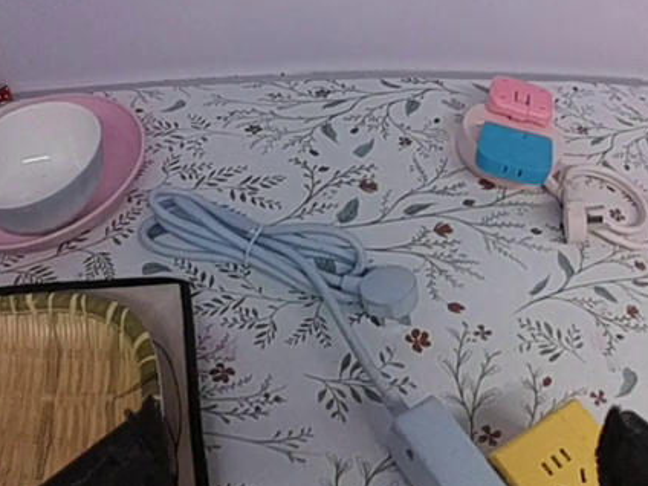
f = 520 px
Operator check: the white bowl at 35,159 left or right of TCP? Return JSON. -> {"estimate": "left"}
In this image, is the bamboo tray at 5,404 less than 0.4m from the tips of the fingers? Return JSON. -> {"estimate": true}
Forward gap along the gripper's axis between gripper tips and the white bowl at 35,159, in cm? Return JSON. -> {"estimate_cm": 27.0}
